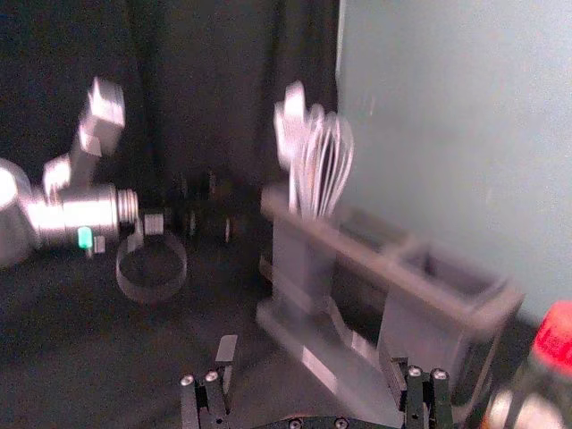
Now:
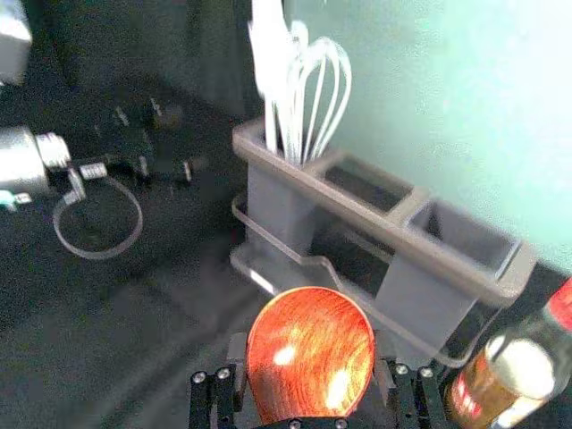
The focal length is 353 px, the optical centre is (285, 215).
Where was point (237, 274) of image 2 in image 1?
[260, 328]
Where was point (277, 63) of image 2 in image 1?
[293, 138]
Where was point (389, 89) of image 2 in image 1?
[432, 185]
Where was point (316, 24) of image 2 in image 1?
[363, 131]
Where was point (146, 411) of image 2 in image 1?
out of view
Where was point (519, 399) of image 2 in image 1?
out of view
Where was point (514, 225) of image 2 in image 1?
out of view
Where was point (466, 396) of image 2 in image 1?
out of view
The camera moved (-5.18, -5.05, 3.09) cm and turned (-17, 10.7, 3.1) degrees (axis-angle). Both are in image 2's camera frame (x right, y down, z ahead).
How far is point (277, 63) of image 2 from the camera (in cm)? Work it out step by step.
Match in image 1: (293, 138)
Lens distortion: small
Corrected for the turn = (293, 138) rotated by (17, -10.7, -3.1) degrees = (215, 16)
Shift in x = 215 - 277 = -62 px
Pixels from centre = 215 - 285 = -70 px
Depth = (focal length × move right - pixels from centre × move ahead) / shift = (353 × (-5.18) - (-70) × 3.09) / (-62) = (-1828.54 - (-216.3)) / (-62) = -1612.24 / (-62) = 26.0 cm
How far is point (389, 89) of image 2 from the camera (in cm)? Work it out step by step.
Match in image 1: (432, 185)
Lens distortion: small
Corrected for the turn = (432, 185) rotated by (17, -10.7, -3.1) degrees = (362, 72)
Shift in x = 362 - 389 = -27 px
Pixels from centre = 362 - 285 = 77 px
Depth = (focal length × move right - pixels from centre × move ahead) / shift = (353 × (-5.18) - 77 × 3.09) / (-27) = (-1828.54 - 237.93) / (-27) = -2066.47 / (-27) = 76.5 cm
